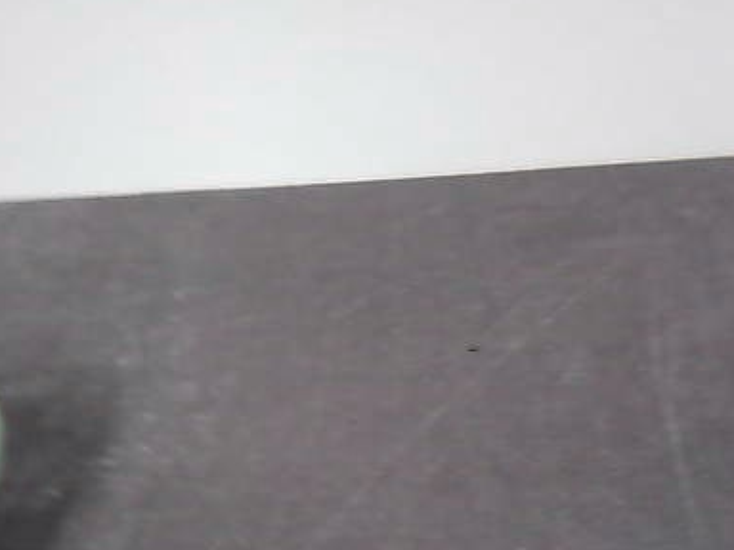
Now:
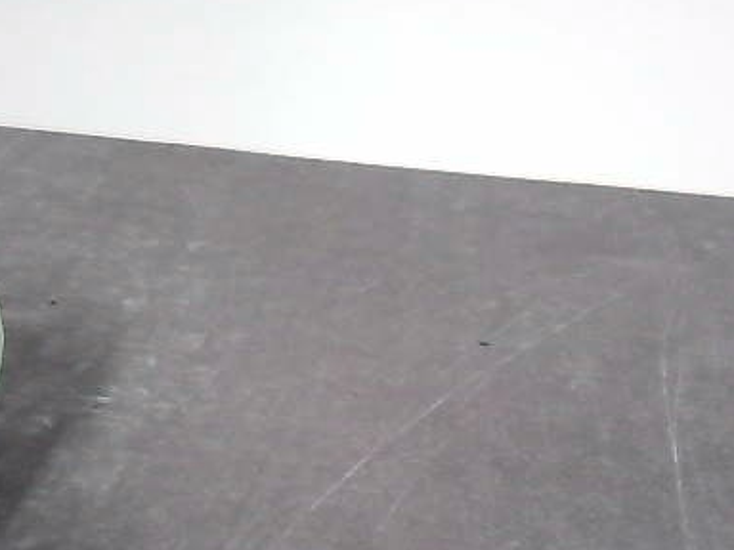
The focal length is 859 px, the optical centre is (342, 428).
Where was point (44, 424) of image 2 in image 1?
[52, 496]
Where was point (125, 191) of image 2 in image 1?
[108, 248]
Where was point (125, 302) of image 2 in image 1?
[119, 361]
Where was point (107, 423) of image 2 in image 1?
[113, 485]
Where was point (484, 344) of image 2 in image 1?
[473, 350]
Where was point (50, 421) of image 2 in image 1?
[58, 492]
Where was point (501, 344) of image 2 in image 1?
[490, 347]
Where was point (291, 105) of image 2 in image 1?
[258, 137]
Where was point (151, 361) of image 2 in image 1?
[150, 417]
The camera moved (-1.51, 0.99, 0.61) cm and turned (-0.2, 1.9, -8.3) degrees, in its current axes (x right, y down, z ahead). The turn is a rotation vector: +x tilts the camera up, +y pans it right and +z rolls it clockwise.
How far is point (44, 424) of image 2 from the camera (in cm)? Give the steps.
In image 1: (52, 496)
Lens distortion: small
Without the rotation = (52, 496) rotated by (0.2, -1.9, 8.3) degrees = (13, 449)
Disparity in x = 13 − 44 = -31 px
Pixels from centre = 13 − 342 = -329 px
Depth = (focal length × move right − pixels from centre × move ahead) ÷ disparity = (859 × (-1.51) − (-329) × 0.61) ÷ (-31) = (-1297.09 − (-200.69)) ÷ (-31) = -1096.4 ÷ (-31) = 35.4 cm
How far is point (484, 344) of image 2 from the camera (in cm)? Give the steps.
In image 1: (473, 350)
Lens distortion: small
Without the rotation = (473, 350) rotated by (0.2, -1.9, 8.3) degrees = (454, 365)
Disparity in x = 454 − 484 = -30 px
Pixels from centre = 454 − 342 = 112 px
Depth = (focal length × move right − pixels from centre × move ahead) ÷ disparity = (859 × (-1.51) − 112 × 0.61) ÷ (-30) = (-1297.09 − 68.32) ÷ (-30) = -1365.41 ÷ (-30) = 45.5 cm
